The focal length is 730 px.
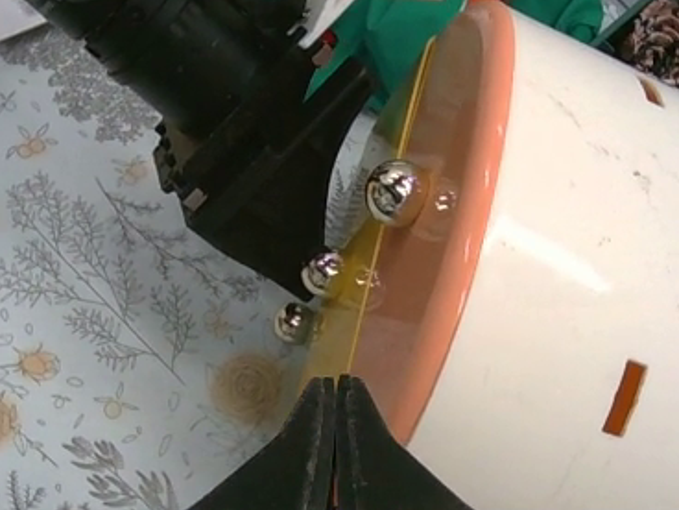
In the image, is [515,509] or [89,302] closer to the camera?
[515,509]

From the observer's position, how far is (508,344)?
0.642 ft

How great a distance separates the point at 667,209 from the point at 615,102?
4.1cm

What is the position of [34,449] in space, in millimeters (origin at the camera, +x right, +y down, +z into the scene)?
(-161, 103, 376)

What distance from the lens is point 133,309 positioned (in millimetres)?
420

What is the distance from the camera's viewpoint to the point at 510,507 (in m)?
0.21

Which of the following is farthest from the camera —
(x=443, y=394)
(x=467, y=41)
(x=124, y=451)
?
(x=124, y=451)

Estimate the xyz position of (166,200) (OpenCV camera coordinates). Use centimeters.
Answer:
(-10.7, -3.3, 45.3)

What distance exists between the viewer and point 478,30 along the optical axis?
0.842 ft

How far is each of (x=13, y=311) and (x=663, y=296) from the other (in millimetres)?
337

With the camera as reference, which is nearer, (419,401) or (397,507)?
(397,507)

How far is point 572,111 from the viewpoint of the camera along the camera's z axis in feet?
0.74

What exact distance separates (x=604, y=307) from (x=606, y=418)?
32 millimetres

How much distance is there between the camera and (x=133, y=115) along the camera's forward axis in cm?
47.0

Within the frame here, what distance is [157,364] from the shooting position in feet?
1.35

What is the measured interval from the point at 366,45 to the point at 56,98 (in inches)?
7.86

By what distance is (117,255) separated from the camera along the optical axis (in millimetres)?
430

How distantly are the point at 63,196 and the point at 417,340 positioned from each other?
307 millimetres

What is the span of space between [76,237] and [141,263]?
0.04 metres

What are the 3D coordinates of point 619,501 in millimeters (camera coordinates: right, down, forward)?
(84, 74, 212)

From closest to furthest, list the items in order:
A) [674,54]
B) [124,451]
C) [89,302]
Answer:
[124,451], [89,302], [674,54]

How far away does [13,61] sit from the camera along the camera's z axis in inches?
18.19

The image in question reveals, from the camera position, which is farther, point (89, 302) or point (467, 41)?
point (89, 302)
